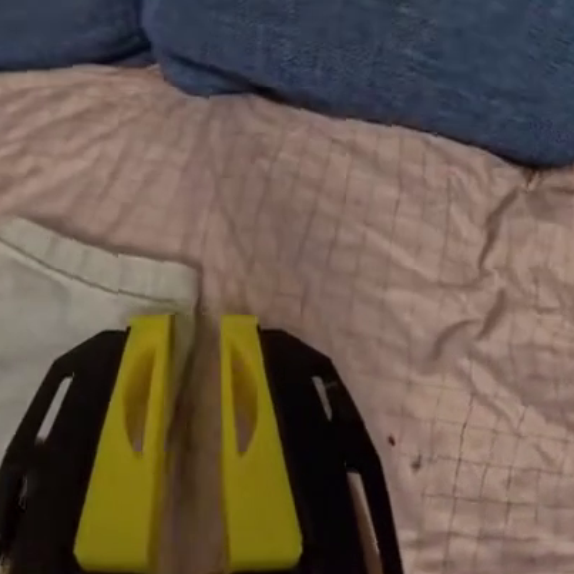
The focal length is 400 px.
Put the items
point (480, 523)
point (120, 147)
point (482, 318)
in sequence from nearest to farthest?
point (480, 523), point (482, 318), point (120, 147)

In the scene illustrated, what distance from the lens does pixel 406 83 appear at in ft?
1.22

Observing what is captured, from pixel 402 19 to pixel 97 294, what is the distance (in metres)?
0.36

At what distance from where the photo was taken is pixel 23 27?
0.42 metres

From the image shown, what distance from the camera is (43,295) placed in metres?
0.29

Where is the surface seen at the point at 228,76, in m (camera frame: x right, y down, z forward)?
(-0.059, -0.242, 0.428)

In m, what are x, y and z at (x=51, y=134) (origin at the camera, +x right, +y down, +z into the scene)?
(-0.262, -0.184, 0.398)

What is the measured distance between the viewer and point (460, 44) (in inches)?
12.74

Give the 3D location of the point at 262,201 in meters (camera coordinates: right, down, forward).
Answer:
(-0.020, -0.074, 0.348)

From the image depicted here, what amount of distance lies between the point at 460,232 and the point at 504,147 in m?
0.13

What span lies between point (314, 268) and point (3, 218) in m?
0.30

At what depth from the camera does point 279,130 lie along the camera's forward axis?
0.40 meters

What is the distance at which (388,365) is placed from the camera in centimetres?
27.3

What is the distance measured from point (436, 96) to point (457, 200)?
4.27 inches

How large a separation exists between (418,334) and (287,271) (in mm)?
108

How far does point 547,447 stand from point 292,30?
41.8 centimetres

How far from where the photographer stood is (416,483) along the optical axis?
23.2 centimetres

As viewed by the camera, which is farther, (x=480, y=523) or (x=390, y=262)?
(x=390, y=262)

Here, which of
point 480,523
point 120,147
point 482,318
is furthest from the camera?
point 120,147

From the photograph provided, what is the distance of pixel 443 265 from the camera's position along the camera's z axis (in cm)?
32.0

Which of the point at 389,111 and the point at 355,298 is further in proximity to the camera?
the point at 389,111

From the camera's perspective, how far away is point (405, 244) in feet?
1.08

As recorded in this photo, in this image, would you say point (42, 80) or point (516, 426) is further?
point (42, 80)
